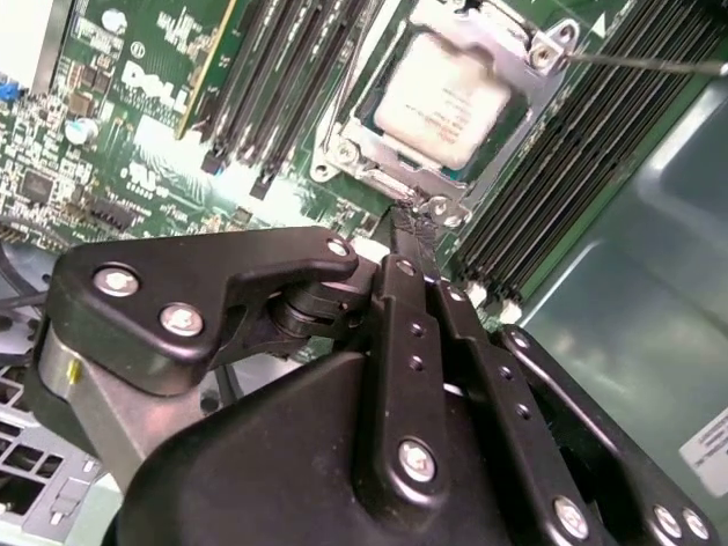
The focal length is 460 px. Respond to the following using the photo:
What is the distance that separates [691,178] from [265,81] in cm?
17.0

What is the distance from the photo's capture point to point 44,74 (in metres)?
0.171

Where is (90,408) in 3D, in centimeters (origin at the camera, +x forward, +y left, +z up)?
(6.9, 4.1, -2.0)

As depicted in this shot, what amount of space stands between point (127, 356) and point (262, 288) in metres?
0.033

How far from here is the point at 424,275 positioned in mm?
126

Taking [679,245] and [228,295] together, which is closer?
[228,295]

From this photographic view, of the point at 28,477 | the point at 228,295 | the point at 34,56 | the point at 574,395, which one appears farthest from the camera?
the point at 28,477

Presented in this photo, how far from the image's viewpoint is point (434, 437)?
68mm

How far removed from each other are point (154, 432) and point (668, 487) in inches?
3.68

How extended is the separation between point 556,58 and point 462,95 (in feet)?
0.125

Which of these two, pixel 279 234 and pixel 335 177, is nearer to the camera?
pixel 279 234

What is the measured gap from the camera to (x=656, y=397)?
0.147 m

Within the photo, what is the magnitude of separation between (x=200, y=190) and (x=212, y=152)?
1.08 inches

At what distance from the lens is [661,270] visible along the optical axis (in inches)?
6.61

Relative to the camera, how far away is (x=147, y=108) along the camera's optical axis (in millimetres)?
182

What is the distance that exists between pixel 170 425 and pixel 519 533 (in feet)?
0.173

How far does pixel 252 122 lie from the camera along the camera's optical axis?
182 millimetres

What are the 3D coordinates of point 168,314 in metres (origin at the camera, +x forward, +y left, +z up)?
(0.070, 0.030, -0.006)

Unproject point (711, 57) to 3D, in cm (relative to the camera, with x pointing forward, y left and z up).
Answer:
(17.7, -13.6, 8.5)

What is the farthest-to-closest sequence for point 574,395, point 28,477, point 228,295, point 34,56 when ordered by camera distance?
point 28,477 → point 34,56 → point 574,395 → point 228,295

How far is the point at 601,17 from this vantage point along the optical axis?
172mm

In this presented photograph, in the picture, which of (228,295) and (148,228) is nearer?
(228,295)

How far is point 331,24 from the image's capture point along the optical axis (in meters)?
0.168
